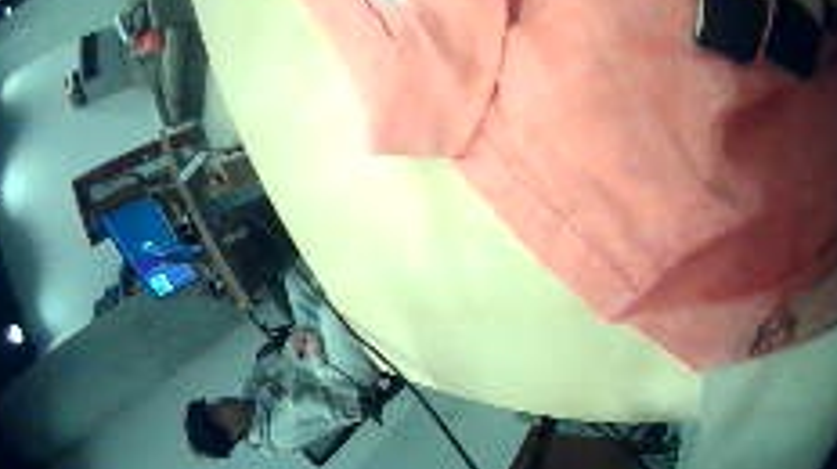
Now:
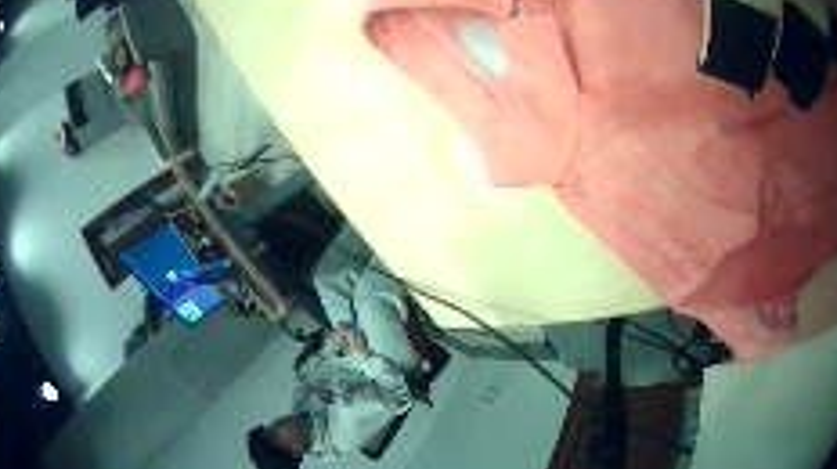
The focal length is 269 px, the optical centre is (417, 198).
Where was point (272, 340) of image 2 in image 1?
[236, 328]
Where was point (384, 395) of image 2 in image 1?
[333, 402]
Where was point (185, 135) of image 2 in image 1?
[189, 106]
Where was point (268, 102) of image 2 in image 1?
[232, 105]
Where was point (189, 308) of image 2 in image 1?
[161, 280]
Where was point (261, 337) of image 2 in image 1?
[226, 322]
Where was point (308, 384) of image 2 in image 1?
[263, 375]
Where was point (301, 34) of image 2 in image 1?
[257, 41]
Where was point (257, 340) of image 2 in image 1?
[222, 325]
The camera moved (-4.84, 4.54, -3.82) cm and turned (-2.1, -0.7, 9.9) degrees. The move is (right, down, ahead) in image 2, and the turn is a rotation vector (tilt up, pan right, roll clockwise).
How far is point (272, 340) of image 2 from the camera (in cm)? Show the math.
Match in image 1: (236, 328)
Lens distortion: too large to triangulate
Estimated depth ≈ 193.4 cm
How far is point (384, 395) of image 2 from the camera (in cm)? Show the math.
Match in image 1: (333, 402)
Lens distortion: too large to triangulate
Estimated depth ≈ 93.1 cm
